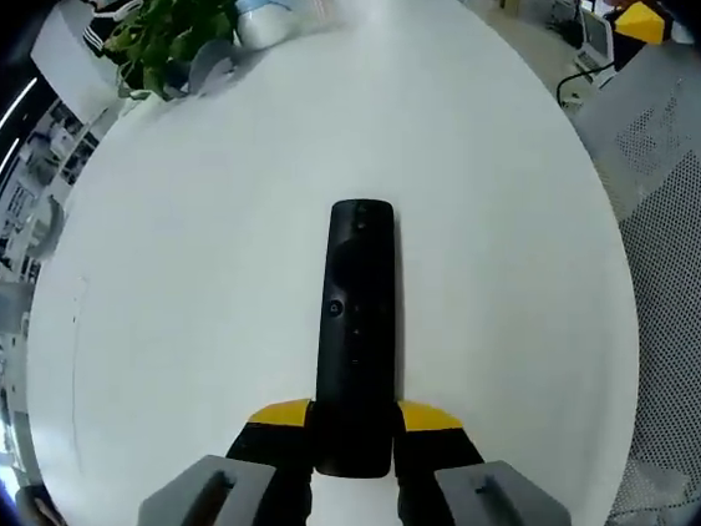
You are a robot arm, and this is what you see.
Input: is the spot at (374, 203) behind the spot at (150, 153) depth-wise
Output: no
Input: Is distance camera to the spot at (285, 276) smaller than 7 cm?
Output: no
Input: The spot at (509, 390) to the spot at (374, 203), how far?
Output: The 3D distance between the spot at (509, 390) and the spot at (374, 203) comes to 13.1 cm.
